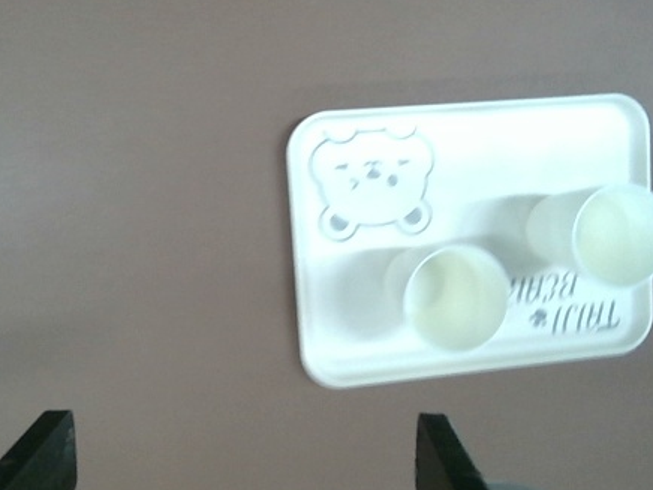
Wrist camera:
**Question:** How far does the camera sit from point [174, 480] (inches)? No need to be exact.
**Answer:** 19 inches

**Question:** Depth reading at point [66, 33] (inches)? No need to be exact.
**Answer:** 17 inches

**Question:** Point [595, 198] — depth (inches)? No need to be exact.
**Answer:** 18 inches

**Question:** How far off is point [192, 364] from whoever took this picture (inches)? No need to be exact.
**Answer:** 18 inches

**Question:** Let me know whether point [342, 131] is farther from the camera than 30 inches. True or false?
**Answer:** False

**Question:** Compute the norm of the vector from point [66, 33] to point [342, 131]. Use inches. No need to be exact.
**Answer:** 9 inches

